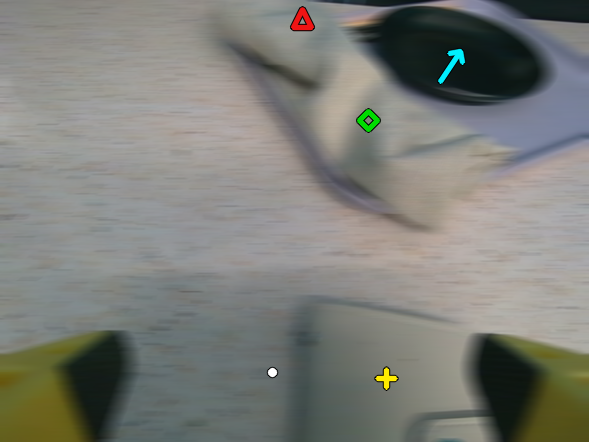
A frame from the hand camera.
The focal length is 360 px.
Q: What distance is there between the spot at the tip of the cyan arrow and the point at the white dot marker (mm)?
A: Around 328 mm, point to point.
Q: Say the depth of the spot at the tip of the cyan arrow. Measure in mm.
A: 330 mm.
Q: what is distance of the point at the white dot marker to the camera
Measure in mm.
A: Close to 156 mm.
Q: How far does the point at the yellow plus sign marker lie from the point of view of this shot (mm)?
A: Depth: 158 mm.
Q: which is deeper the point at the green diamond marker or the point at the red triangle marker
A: Farther: the point at the red triangle marker
